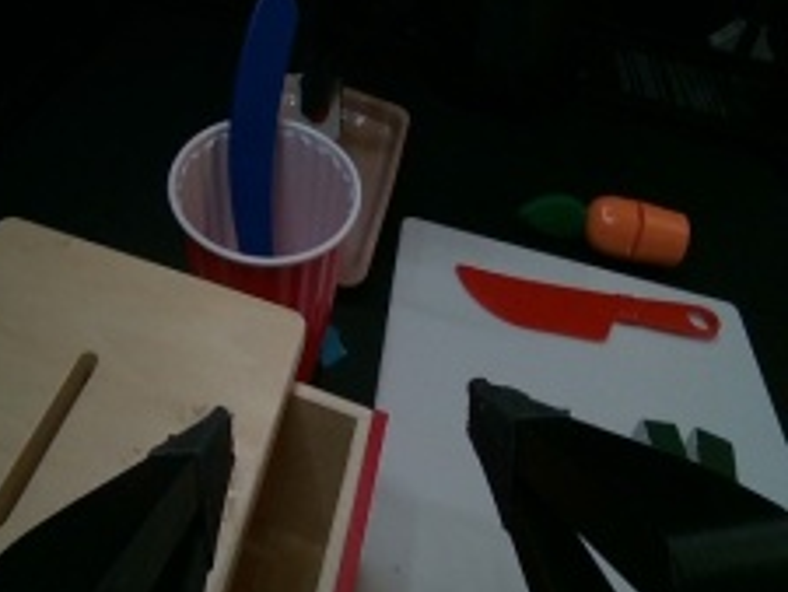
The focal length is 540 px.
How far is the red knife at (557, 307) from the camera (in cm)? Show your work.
Real size ≈ 17.6 cm
Edge pixels: (470, 292), (715, 335)
Size in pixels = √((715 - 470)² + (335 - 292)²) = 249 px
Depth = focal length · real size / size in pixels = 540 · 17.6 / 249 = 38.2 cm
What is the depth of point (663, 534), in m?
0.07
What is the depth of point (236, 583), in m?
0.26
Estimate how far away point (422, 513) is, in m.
0.29
